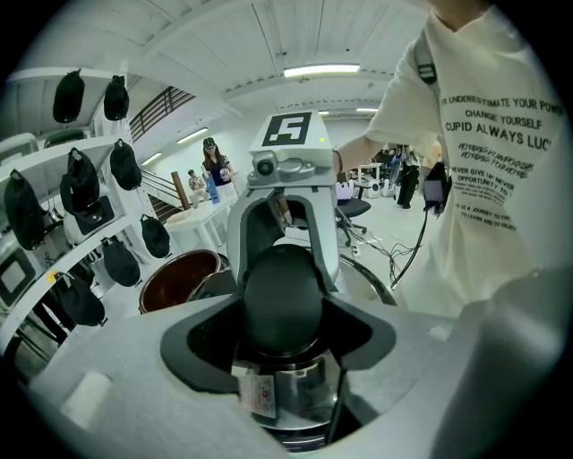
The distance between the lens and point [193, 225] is 1.09m.
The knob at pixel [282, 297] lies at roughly 0.09m from the camera.
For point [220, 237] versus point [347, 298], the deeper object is point [220, 237].
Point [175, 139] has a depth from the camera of 3.31m.
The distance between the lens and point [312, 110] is 0.13m.
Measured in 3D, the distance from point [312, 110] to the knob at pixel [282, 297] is 0.19m.
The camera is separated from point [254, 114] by 3.19m.
